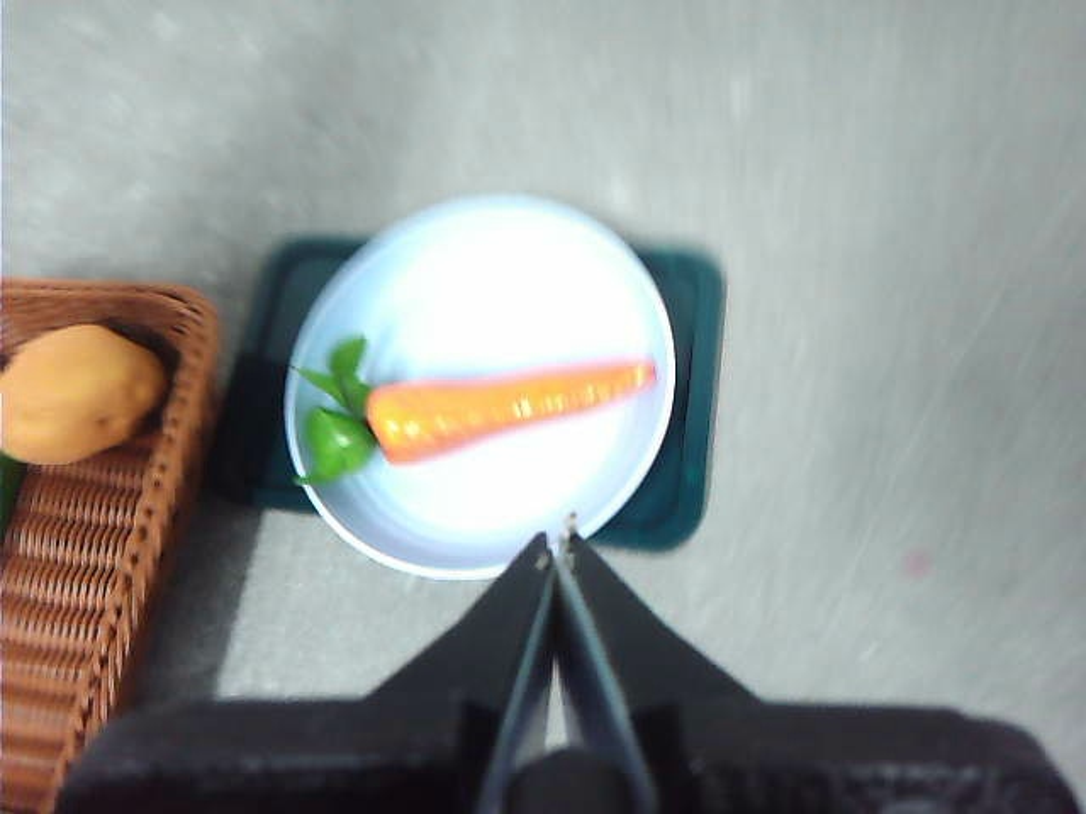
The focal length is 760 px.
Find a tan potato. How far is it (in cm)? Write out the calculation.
Pixel: (80, 385)
Edges: (83, 326), (83, 458)
Span in the image = 458 - 326 = 132 px
Real span ≈ 6.5 cm
Distance = focal length · real span / span in the image = 760 · 6.5 / 132 = 37.4 cm
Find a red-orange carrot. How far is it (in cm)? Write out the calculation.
Pixel: (419, 419)
Edges: (371, 426), (602, 402)
Span in the image = √((602 - 371)² + (426 - 402)²) = 232 px
Real span ≈ 10.7 cm
Distance = focal length · real span / span in the image = 760 · 10.7 / 232 = 35.1 cm
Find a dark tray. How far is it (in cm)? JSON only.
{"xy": [250, 470], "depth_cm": 40.7}
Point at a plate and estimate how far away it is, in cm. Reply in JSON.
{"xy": [496, 284], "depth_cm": 40.2}
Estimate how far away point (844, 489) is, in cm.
34.7
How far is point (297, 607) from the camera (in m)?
0.383
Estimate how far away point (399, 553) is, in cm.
34.8
